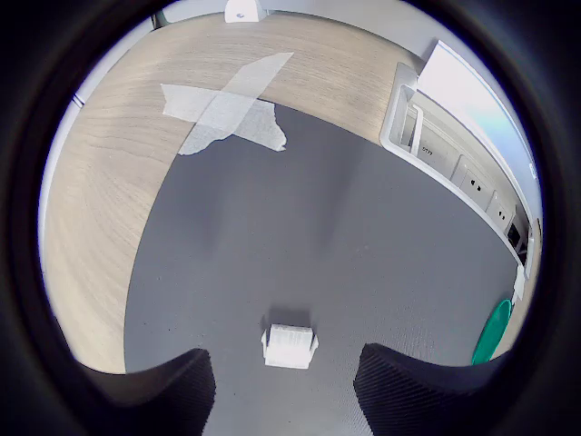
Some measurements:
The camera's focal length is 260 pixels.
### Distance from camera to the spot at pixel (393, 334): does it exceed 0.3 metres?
No.

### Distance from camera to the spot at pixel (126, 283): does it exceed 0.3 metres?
No.

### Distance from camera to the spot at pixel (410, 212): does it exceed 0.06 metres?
Yes.

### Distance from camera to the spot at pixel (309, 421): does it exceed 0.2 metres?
No.

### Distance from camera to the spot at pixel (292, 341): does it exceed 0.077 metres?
Yes.

